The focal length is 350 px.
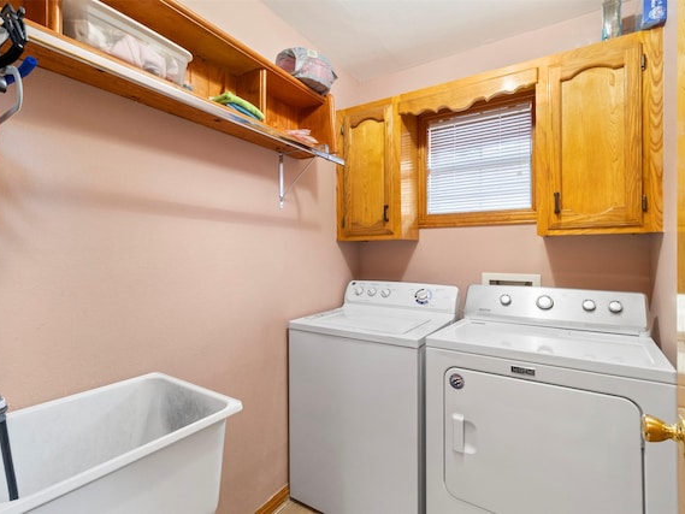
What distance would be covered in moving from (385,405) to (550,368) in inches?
26.6

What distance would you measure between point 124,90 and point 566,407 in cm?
184

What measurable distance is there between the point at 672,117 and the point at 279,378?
80.2 inches

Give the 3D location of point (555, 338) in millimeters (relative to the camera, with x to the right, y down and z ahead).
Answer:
(906, 349, 1506)

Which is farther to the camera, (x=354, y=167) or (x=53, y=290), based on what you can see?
(x=354, y=167)

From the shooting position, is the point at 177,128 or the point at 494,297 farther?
the point at 494,297

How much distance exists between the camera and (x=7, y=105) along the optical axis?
928 millimetres

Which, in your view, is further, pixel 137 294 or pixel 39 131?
pixel 137 294

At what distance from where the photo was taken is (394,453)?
5.04 feet

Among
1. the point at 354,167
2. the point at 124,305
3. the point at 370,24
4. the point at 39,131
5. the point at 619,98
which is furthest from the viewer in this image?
the point at 354,167

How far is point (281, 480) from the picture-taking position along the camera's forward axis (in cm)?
185

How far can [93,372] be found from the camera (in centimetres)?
110

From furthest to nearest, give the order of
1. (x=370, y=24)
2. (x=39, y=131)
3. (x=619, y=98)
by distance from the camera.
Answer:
(x=370, y=24) > (x=619, y=98) > (x=39, y=131)

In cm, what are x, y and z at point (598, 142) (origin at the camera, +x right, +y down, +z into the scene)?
(115, -51, 160)

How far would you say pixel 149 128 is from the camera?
1.26 meters

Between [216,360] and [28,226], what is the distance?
0.84 m

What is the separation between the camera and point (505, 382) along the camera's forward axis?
4.35 ft

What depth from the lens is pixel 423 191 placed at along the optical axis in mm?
2372

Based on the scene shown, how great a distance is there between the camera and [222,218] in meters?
1.53

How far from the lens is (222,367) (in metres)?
1.53

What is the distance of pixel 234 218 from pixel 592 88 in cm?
174

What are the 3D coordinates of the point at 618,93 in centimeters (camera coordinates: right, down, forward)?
(121, -72, 156)

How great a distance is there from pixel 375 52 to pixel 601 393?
6.95 feet
